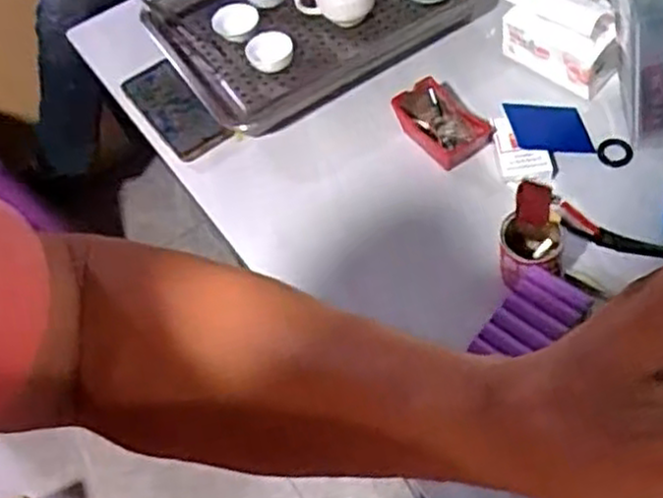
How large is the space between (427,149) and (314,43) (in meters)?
0.228

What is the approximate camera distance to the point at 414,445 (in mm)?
286

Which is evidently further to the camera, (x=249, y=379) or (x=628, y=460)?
(x=249, y=379)

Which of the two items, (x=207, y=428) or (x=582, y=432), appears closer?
(x=582, y=432)

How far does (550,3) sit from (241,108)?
39.0 cm

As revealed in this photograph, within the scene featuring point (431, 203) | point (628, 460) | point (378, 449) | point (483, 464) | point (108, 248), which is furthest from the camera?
point (431, 203)

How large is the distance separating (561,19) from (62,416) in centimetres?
66.2

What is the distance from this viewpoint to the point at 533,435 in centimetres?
23.5

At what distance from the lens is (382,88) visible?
940 mm

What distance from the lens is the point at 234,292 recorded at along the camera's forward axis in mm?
354

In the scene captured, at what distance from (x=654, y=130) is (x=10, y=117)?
5.068ft

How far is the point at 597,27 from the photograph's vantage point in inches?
31.22

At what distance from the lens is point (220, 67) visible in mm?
979

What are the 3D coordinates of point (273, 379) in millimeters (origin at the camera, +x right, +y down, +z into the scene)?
(-23, 54, 323)

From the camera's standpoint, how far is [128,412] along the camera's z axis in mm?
367

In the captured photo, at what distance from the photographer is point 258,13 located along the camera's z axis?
984 mm

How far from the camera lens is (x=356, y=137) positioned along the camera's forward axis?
89.2 cm

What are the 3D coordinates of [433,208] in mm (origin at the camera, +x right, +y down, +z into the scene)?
(114, -46, 833)

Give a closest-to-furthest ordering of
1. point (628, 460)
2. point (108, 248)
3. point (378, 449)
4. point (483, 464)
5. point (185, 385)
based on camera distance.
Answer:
point (628, 460) → point (483, 464) → point (378, 449) → point (185, 385) → point (108, 248)

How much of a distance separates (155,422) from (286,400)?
7.9 centimetres

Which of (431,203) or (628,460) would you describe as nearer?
(628,460)

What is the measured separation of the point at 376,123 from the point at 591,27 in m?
0.272

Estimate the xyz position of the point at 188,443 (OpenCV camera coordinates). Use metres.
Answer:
(-0.065, 0.090, 0.373)
